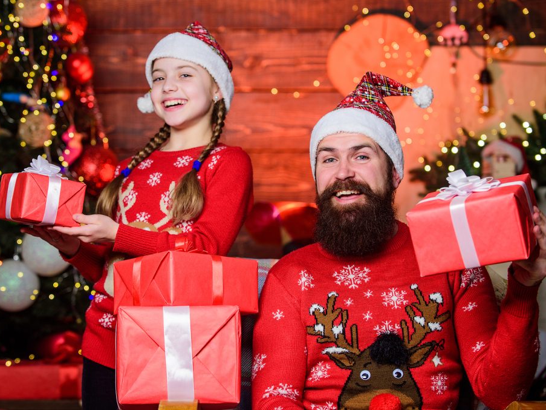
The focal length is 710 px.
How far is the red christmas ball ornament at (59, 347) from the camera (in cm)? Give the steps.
Edges: (38, 347), (80, 347)
Actual span ≈ 19.7 cm
Span in pixels = 80 - 38 = 42 px
Depth = focal length * actual span / span in pixels = 710 * 19.7 / 42 = 333.0 cm
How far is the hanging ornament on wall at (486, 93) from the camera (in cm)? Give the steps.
Edges: (485, 66), (485, 115)
Actual span ≈ 27.8 cm
Span in pixels = 115 - 66 = 49 px
Depth = focal length * actual span / span in pixels = 710 * 27.8 / 49 = 402.8 cm
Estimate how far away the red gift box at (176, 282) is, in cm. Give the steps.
Edges: (114, 282), (258, 282)
Actual span ≈ 32.6 cm
Span in pixels = 258 - 114 = 144 px
Depth = focal length * actual span / span in pixels = 710 * 32.6 / 144 = 160.7 cm
